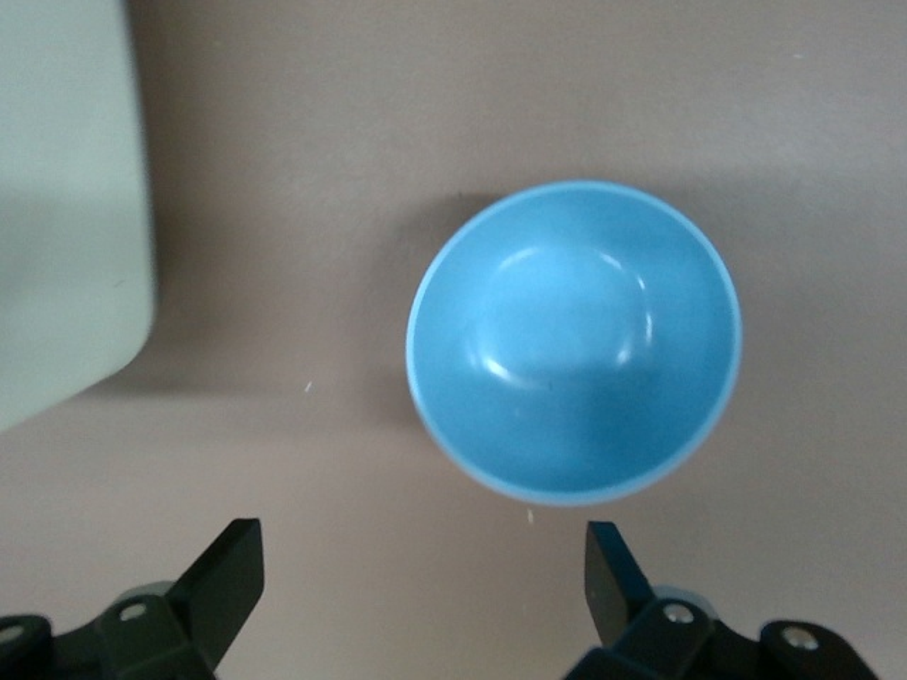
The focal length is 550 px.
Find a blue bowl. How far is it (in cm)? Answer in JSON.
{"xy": [574, 332], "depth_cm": 26.2}
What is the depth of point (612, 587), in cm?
12.2
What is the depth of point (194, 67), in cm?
23.8
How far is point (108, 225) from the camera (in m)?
0.209
